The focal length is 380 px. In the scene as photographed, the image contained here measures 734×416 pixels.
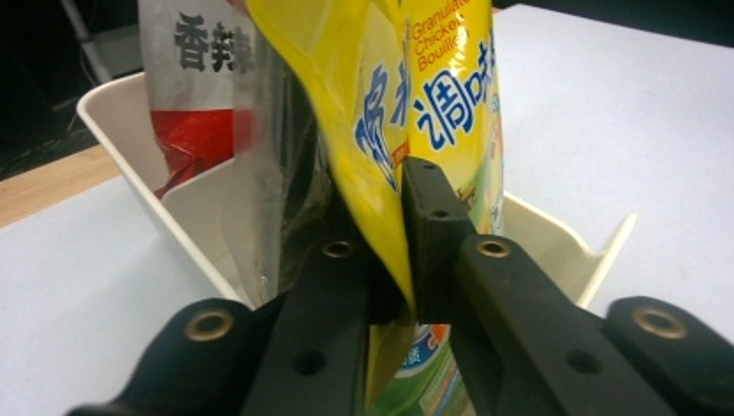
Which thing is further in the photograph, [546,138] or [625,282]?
[546,138]

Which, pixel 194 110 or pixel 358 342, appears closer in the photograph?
pixel 358 342

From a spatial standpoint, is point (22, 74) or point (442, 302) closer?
point (442, 302)

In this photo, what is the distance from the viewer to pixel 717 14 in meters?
0.574

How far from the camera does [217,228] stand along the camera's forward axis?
0.205 m

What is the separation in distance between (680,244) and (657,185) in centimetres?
6.0

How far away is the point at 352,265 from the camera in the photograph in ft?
0.244

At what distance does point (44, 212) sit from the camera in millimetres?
270

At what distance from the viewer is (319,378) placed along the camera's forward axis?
5.0cm

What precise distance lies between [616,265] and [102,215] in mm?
340

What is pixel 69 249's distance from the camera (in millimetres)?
245

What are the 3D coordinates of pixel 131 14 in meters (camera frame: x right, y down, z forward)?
(-0.870, -0.711, 1.405)

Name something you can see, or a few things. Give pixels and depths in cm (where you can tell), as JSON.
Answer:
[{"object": "tub", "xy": [138, 147], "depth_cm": 21.1}, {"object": "clear bag", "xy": [205, 103]}, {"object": "pouch", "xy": [411, 110]}]

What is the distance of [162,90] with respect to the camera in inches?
7.02

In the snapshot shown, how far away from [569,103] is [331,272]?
0.386 metres

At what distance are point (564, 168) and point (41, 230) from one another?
380 millimetres

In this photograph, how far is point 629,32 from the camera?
530mm

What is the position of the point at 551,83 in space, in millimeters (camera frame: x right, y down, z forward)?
(200, -134, 409)
